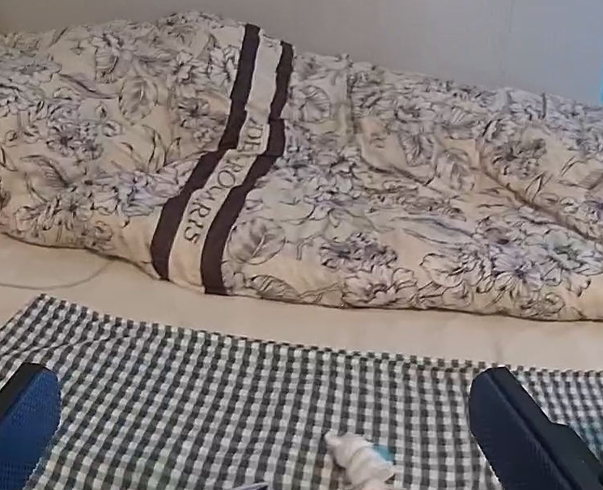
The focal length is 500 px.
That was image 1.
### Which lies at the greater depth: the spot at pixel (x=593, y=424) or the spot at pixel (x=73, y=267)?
spot at pixel (x=73, y=267)

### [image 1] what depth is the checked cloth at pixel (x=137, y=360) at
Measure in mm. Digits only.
601

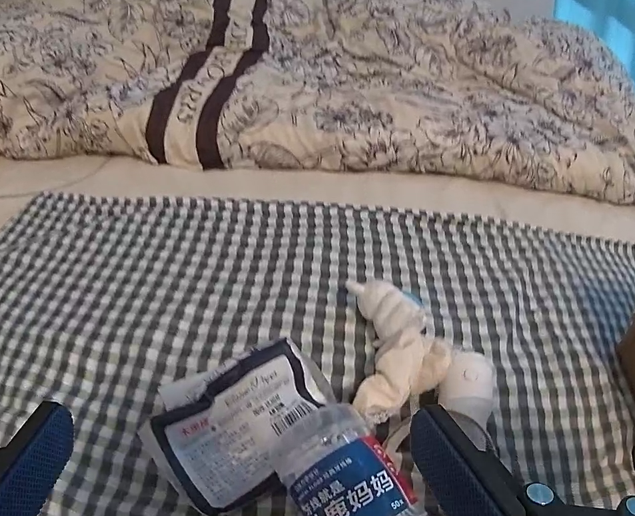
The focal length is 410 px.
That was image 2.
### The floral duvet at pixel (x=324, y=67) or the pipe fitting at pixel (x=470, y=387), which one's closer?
pipe fitting

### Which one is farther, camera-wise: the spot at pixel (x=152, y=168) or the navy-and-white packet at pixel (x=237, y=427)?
spot at pixel (x=152, y=168)

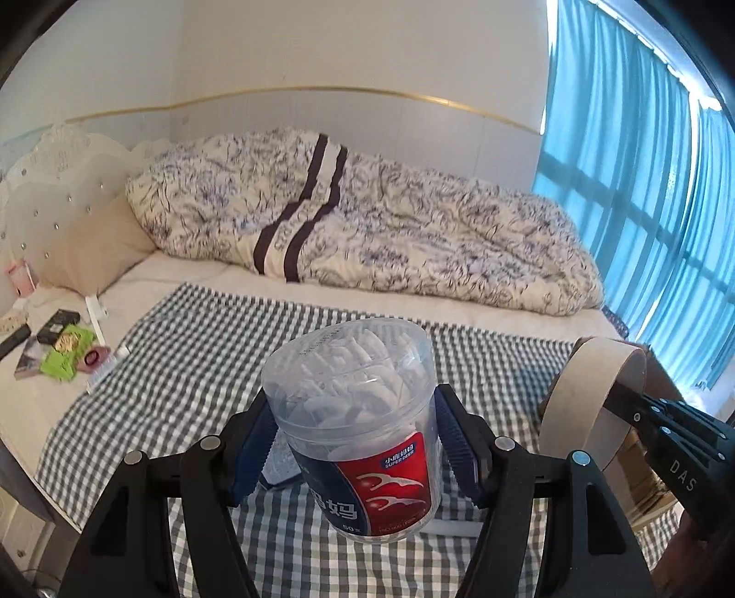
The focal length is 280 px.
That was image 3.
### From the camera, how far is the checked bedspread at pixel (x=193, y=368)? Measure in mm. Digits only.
404

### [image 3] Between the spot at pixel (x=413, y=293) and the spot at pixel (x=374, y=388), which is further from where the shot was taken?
spot at pixel (x=413, y=293)

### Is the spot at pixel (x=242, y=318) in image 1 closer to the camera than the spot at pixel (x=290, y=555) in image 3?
Nope.

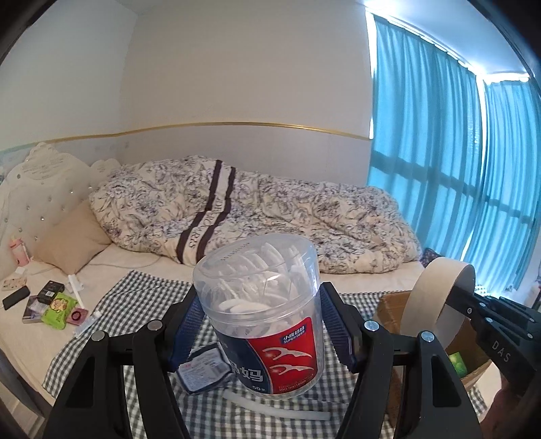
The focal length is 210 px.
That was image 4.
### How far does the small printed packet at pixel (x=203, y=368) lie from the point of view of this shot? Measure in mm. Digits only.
337

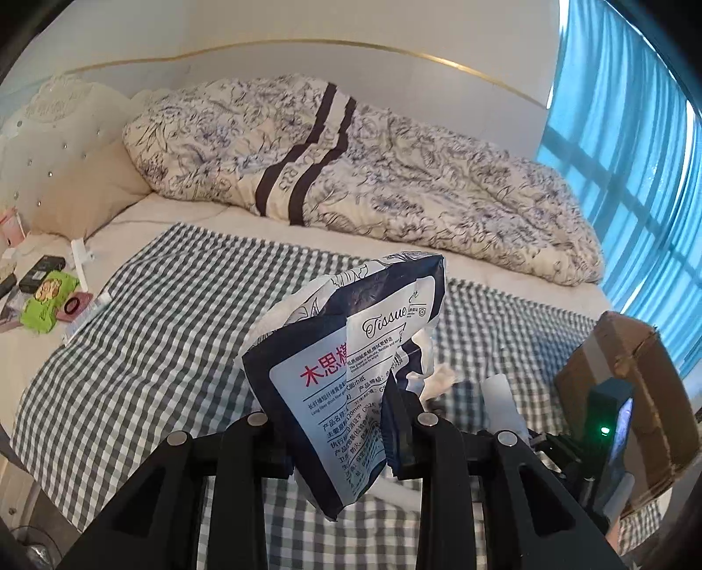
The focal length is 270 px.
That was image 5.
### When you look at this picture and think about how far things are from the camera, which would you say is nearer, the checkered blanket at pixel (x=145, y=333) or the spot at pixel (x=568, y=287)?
checkered blanket at pixel (x=145, y=333)

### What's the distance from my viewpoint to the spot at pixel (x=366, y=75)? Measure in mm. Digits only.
911

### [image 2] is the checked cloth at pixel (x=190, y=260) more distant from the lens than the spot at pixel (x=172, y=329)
Yep.

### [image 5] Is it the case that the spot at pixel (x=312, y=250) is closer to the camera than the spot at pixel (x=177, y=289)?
Nope.

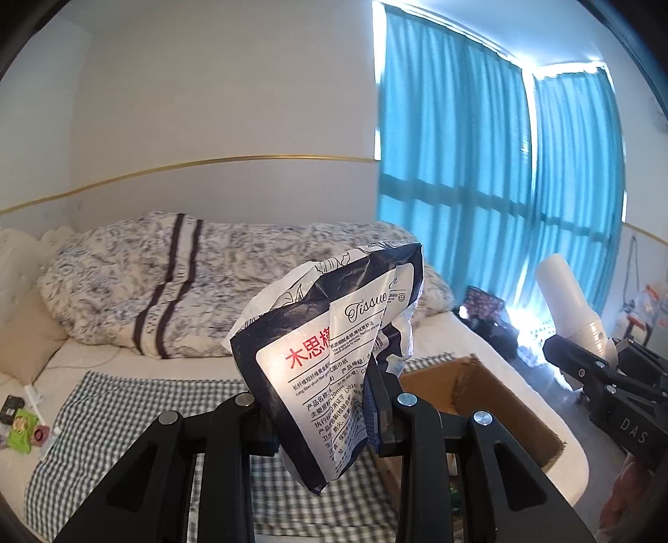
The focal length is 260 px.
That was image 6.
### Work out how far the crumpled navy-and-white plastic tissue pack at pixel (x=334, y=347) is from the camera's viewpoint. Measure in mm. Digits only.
91

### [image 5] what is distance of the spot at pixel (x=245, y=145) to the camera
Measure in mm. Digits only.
677

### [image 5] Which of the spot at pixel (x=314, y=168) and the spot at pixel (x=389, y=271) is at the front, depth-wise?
spot at pixel (x=389, y=271)

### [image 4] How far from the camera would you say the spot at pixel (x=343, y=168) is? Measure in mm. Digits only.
1368

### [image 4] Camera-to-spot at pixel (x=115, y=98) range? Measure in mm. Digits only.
1192

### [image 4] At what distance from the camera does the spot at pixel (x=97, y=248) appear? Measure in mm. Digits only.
745

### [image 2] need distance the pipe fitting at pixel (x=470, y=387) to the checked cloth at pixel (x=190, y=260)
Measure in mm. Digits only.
309

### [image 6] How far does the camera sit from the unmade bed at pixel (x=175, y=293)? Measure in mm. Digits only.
815

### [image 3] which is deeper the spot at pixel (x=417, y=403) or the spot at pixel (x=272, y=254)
spot at pixel (x=272, y=254)

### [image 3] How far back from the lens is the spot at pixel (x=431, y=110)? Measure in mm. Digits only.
1033

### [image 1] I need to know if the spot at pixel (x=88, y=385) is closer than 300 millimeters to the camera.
Nope.

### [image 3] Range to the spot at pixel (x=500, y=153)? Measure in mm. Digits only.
1091

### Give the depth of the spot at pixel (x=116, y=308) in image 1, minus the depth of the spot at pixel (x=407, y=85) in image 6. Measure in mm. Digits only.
-499

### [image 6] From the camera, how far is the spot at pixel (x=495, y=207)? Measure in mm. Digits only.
1654

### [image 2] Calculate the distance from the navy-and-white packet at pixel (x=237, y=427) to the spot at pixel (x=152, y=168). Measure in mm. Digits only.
485

